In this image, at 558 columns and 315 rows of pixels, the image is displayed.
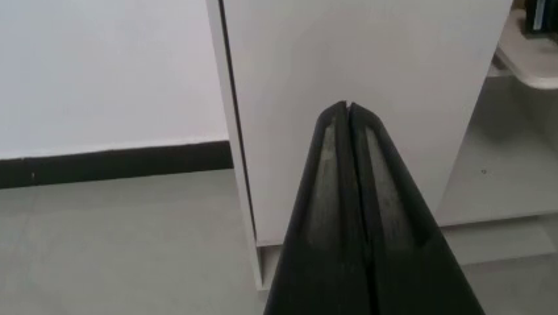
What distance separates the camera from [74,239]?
57.6 cm

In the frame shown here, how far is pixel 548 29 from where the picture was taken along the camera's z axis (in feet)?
1.096

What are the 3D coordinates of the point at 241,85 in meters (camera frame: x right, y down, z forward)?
(-0.025, -0.049, 0.290)

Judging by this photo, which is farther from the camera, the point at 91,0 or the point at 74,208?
the point at 74,208

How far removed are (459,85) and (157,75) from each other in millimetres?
357

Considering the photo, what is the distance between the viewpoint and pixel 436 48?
0.282 m

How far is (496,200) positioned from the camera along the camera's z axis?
1.544 feet

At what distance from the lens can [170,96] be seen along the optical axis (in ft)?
1.790

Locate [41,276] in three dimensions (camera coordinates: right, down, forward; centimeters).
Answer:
(-28.6, 14.3, 54.9)

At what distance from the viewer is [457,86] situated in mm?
309

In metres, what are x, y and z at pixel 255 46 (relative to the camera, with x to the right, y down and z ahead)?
(-0.014, -0.070, 0.269)

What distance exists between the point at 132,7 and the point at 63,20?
0.075 meters

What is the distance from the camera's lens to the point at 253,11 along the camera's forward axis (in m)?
0.252

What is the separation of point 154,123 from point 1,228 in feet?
0.793

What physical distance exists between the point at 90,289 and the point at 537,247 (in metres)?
0.561

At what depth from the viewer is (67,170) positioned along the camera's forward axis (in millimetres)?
606

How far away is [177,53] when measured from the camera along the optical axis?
0.504 metres

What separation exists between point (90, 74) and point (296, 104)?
321mm

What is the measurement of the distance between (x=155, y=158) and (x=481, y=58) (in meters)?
0.447
